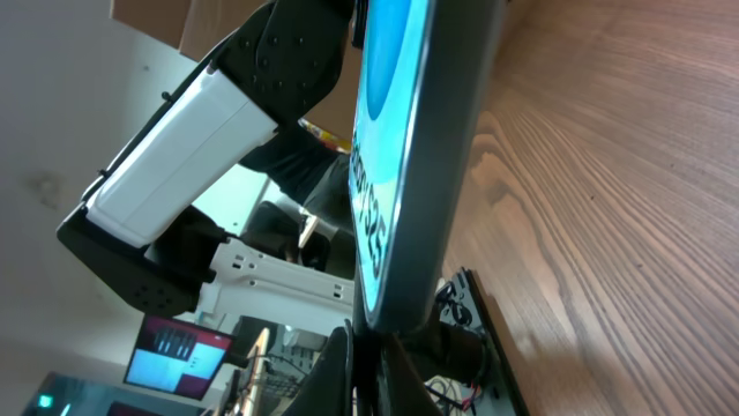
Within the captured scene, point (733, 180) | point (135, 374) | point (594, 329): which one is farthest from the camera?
point (135, 374)

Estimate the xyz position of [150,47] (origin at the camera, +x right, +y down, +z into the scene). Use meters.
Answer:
(-1.268, -0.937, 2.188)

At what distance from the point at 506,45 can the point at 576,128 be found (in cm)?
36.0

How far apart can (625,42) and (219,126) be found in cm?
52.7

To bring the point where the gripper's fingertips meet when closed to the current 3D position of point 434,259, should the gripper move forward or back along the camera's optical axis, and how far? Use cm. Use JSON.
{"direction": "back", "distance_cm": 4.8}

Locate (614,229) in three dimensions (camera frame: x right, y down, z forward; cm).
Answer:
(26.6, 2.4, 39.6)

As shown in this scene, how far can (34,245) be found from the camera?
2691mm

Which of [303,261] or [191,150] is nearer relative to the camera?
[191,150]

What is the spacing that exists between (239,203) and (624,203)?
2736 millimetres

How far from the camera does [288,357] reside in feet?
10.34

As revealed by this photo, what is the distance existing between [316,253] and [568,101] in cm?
214.5

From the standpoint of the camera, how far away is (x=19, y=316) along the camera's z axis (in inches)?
115.90

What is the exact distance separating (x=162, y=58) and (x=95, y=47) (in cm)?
37.3

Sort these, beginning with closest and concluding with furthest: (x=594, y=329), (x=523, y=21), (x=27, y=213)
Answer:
1. (x=594, y=329)
2. (x=523, y=21)
3. (x=27, y=213)

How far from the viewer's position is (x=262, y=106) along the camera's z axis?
0.766 ft

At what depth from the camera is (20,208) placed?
2563 millimetres

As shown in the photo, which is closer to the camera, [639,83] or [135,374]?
[639,83]

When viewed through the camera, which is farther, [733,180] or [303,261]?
[303,261]

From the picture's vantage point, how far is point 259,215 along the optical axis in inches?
109.72

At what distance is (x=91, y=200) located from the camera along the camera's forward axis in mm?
292

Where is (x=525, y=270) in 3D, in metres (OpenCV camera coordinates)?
(0.209, 0.083, 0.487)

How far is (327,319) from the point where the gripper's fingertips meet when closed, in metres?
0.30

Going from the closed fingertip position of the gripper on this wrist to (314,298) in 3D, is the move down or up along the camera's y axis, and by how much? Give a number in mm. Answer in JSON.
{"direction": "down", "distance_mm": 56}

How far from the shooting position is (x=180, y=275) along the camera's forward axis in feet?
1.09

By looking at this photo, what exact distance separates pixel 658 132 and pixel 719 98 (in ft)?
0.18

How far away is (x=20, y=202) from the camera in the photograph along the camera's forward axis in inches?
100.15

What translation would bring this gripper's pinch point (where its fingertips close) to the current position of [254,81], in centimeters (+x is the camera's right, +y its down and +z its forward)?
(-6.6, -11.0, 12.8)
